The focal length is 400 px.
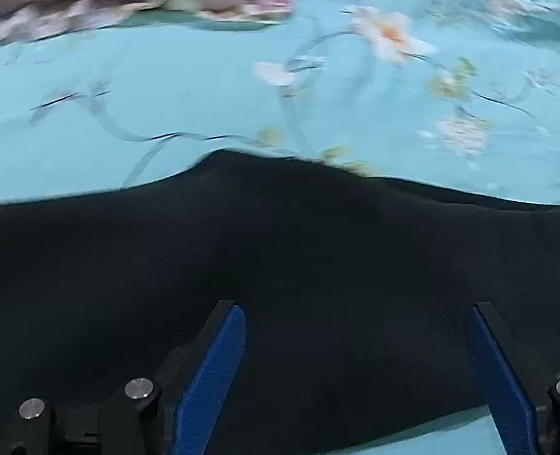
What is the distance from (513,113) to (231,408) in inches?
15.51

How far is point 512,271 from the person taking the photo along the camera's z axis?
0.255 m

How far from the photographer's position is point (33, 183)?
0.225 m

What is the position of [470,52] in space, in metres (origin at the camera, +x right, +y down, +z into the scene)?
(0.227, -0.215, 0.417)

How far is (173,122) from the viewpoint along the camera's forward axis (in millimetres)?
273

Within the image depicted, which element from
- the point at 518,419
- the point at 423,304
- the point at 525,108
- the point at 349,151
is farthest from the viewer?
the point at 525,108

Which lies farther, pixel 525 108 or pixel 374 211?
pixel 525 108

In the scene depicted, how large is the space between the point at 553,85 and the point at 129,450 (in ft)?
1.913

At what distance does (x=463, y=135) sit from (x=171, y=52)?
27.2 centimetres

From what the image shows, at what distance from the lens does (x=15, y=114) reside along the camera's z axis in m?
0.245

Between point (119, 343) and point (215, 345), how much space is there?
81mm

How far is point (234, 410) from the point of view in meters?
0.181

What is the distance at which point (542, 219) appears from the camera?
0.944ft

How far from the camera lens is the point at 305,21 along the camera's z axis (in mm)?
377

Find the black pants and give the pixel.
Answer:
[246,287]

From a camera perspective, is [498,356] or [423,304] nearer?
[498,356]

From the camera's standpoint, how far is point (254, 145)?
277 millimetres

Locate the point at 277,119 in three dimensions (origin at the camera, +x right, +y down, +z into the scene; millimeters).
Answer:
(-4, -81, 295)
